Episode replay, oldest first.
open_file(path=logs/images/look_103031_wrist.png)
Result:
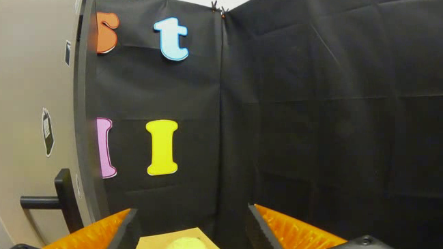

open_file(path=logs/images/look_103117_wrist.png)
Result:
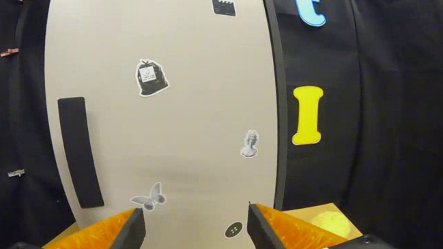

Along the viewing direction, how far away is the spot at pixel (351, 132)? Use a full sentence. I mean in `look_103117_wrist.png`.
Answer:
From the lens, the spot at pixel (351, 132) is about 1073mm away.
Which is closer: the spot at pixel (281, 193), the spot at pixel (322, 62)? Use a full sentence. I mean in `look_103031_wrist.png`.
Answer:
Weighing the spot at pixel (281, 193) against the spot at pixel (322, 62) for camera distance, the nearer is the spot at pixel (322, 62).
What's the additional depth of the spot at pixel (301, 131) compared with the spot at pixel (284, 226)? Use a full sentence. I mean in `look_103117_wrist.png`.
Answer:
Depth-wise, the spot at pixel (301, 131) exceeds the spot at pixel (284, 226) by 953mm.
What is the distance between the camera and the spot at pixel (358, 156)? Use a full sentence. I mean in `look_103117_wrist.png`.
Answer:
The z-distance from the camera to the spot at pixel (358, 156) is 1079mm.
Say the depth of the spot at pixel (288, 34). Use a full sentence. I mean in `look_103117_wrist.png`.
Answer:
Looking through the camera, the spot at pixel (288, 34) is about 944mm away.
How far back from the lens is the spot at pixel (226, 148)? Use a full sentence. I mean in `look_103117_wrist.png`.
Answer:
From the lens, the spot at pixel (226, 148) is about 341mm away.
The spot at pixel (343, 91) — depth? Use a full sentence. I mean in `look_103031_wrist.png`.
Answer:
The spot at pixel (343, 91) has a depth from the camera of 662mm.
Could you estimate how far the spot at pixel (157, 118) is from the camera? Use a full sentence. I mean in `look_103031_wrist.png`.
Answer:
From the look of it, the spot at pixel (157, 118) is 1046mm from the camera.
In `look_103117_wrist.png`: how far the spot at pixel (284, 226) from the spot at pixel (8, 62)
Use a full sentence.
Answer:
The spot at pixel (284, 226) and the spot at pixel (8, 62) sit about 1077mm from each other.
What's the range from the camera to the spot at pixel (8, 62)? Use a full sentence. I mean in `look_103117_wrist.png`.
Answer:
Along the camera's viewing axis, the spot at pixel (8, 62) is 555mm out.
